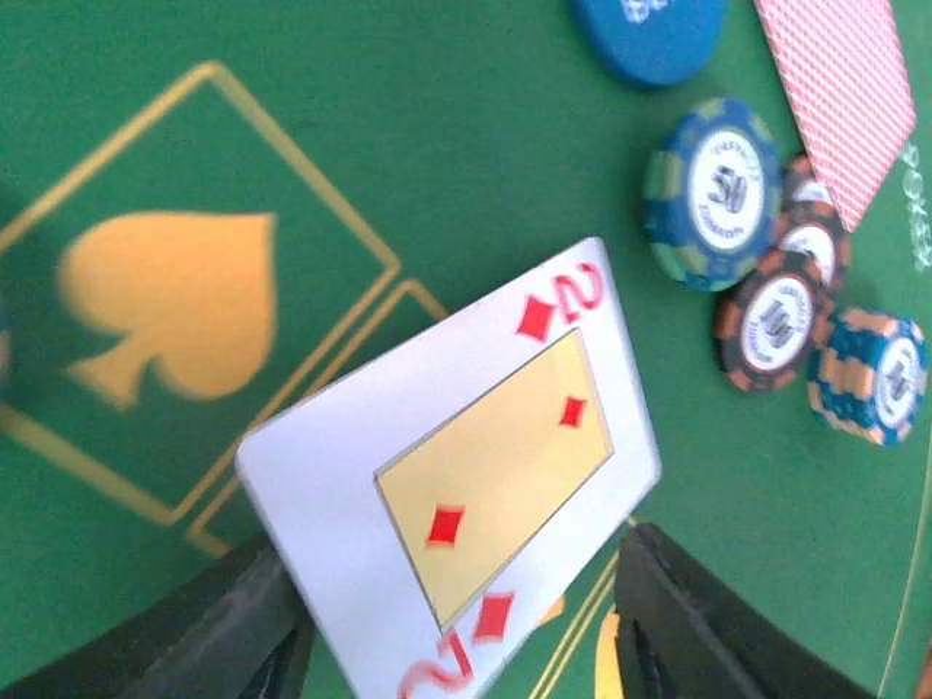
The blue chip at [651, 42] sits 11.1 cm from the gripper's fingertips.
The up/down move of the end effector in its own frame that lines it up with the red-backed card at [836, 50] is 7.9 cm up.
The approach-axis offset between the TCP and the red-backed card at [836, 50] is 11.6 cm.
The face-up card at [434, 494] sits 9.4 cm from the camera.
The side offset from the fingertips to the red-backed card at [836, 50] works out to 10.4 cm right.
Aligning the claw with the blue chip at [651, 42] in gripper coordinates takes 3.8 cm right and 7.8 cm up.
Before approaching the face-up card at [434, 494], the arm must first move 0.6 cm left and 0.9 cm up.
